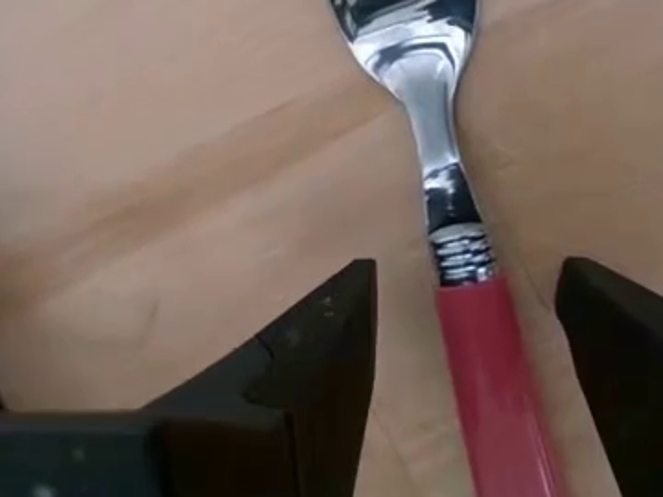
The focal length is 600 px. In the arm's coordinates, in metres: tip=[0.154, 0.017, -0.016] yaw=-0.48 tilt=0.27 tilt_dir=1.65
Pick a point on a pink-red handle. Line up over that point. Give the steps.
Pink-red handle: pixel (490, 391)
Going straight down, the gripper lands at: (472, 289)
Gap right in the picture: about 0.004 m
Gap up in the picture: about -0.015 m
Picture right, in the arm's axes = (cos(yaw), sin(yaw)) = (cos(-0.48), sin(-0.48)) = (0.887, -0.462)
Picture up, in the arm's axes = (-sin(yaw), cos(yaw)) = (0.462, 0.887)
Move = gap right * picture right + gap up * picture up = 0.004 * (0.887, -0.462) + (-0.015) * (0.462, 0.887) = (-0.003, -0.015) m
Target = tip + move = (0.154, 0.017) + (-0.003, -0.015) = (0.151, 0.002) m
Length of the move = sqrt((-0.003)^2 + (-0.015)^2) = 0.015 m
Lined up to begin with (within 0.02 m)? 0.015 < 0.02, so yes
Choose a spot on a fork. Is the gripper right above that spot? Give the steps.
Fork: pixel (413, 15)
Going straight down, the gripper lands at: (472, 289)
Gap right in the picture: about -0.010 m
Gap up in the picture: about 0.049 m
Picture right, in the arm's axes = (cos(yaw), sin(yaw)) = (cos(-0.48), sin(-0.48)) = (0.887, -0.462)
Picture up, in the arm's axes = (-sin(yaw), cos(yaw)) = (0.462, 0.887)
Move = gap right * picture right + gap up * picture up = -0.010 * (0.887, -0.462) + 0.049 * (0.462, 0.887) = (0.014, 0.048) m
Target = tip + move = (0.154, 0.017) + (0.014, 0.048) = (0.168, 0.065) m
Length of the move = sqrt(0.014^2 + 0.048^2) = 0.050 m
Lined up (within 0.02 m)? 0.050 >= 0.02, so no
